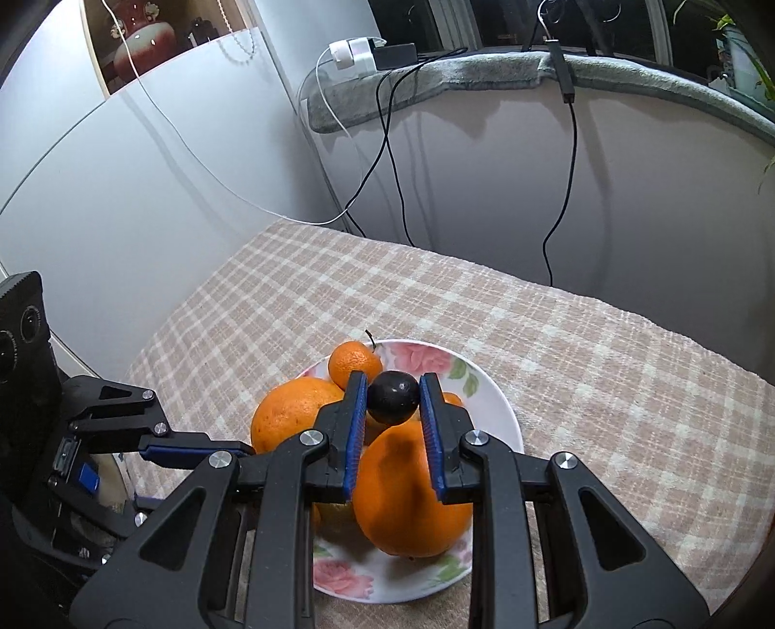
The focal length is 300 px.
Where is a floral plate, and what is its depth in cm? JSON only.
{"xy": [489, 402], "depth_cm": 16.8}
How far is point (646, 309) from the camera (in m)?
0.308
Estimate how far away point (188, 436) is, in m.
0.106
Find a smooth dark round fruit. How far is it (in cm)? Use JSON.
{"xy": [394, 397], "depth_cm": 11.7}
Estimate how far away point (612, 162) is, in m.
0.230
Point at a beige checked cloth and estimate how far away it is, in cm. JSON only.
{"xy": [606, 387], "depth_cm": 17.0}
